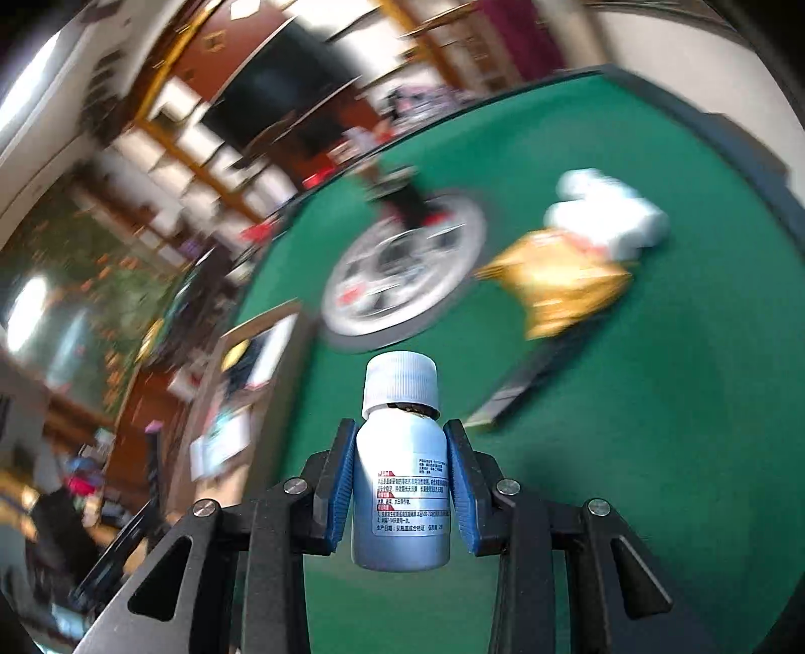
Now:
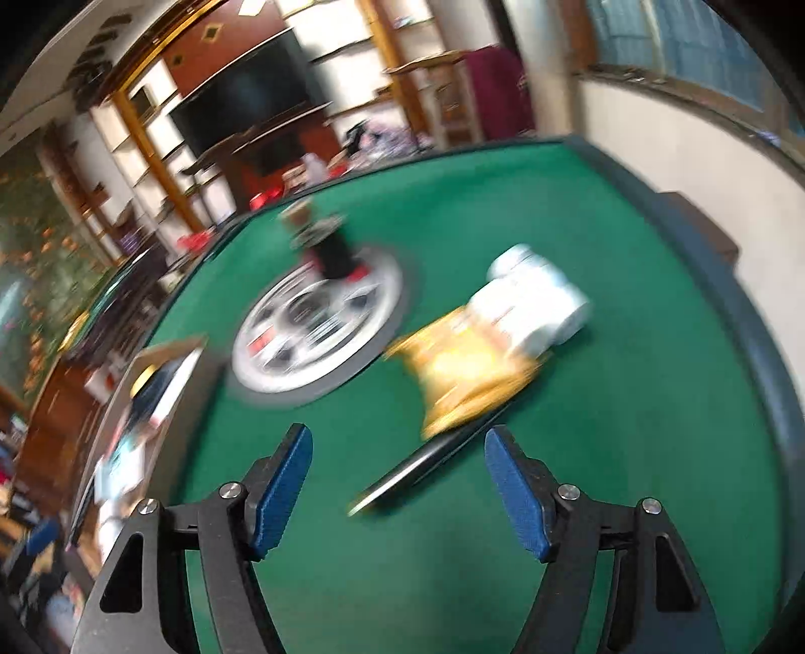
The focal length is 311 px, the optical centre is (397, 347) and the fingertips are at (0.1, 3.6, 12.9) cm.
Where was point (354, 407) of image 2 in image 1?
[456, 331]
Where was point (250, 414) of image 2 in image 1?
[353, 358]
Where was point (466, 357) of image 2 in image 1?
[554, 268]
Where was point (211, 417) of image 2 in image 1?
[312, 369]
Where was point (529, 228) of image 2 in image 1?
[588, 155]
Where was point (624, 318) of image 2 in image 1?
[695, 227]
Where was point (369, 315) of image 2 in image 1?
[454, 251]
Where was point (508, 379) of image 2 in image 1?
[599, 282]
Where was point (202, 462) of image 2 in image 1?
[308, 411]
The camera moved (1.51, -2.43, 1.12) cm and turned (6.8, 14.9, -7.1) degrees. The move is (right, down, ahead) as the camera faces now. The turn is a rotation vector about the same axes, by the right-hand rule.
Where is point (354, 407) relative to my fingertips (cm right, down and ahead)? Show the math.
Same point in image 1: (456, 331)
Lens distortion: small
Corrected for the turn = (456, 331) rotated by (-6.8, -14.9, 7.1) degrees = (374, 370)
Parallax in y = 370 - 407 = -37 px
Pixels from centre = 370 - 347 = 23 px
Depth = (focal length * move down - pixels from centre * move ahead) / parallax = (311 * (-2.43) - 23 * 1.12) / (-37) = (-755.73 - 25.76) / (-37) = -781.49 / (-37) = 21.1 cm
Right of the camera = (x - centre x) * depth / focal length = (354 - 397) * 21.1 / 311 = -2.9 cm
Down from the camera = (y - centre y) * depth / focal length = (407 - 347) * 21.1 / 311 = 4.1 cm
From the fingertips = (right, down, depth) - fingertips = (-2.9, 4.1, 21.1) - (0.1, 3.6, 12.9) = (-3.0, 0.5, 8.2) cm
Between the fingers? no
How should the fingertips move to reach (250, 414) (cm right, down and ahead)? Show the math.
Same point in image 1: (353, 358)
Lens distortion: too large to triangulate
Depth ≈ 24.6 cm
Right of the camera ≈ -12.9 cm
Down from the camera ≈ 5.8 cm
From the fingertips = (right, down, depth) - fingertips = (-12.9, 5.8, 24.6) - (0.1, 3.6, 12.9) = (-13.0, 2.2, 11.7) cm
Between the fingers? no
